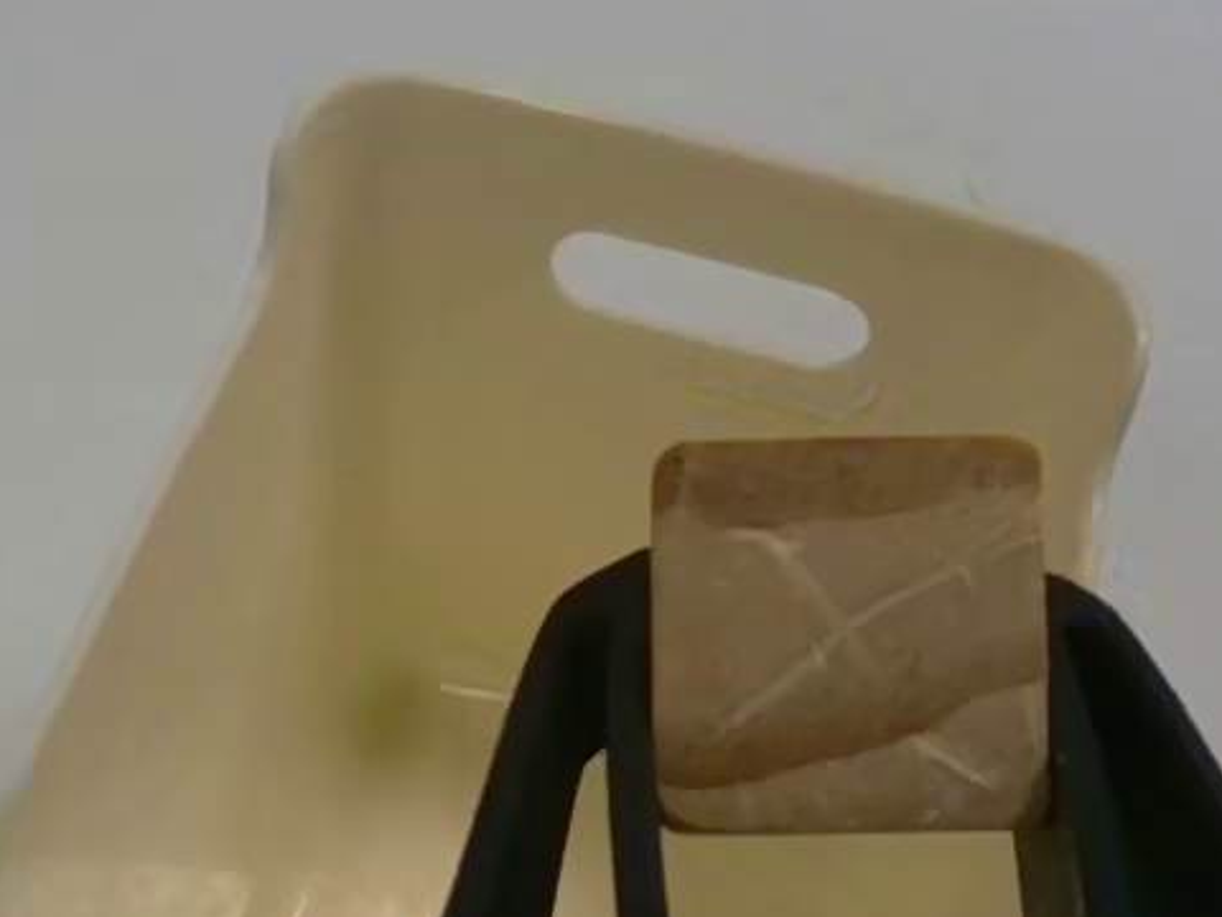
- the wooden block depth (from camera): 11 cm
